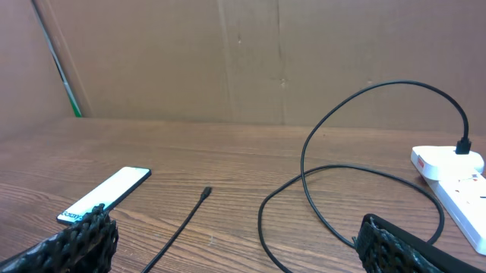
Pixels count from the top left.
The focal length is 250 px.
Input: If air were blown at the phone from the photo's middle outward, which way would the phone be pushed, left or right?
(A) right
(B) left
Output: B
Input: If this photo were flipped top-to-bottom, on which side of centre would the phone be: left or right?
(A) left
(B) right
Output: A
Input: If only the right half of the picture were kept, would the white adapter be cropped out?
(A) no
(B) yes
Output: A
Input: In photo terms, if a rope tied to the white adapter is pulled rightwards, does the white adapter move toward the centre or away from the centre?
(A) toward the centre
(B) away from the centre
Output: B
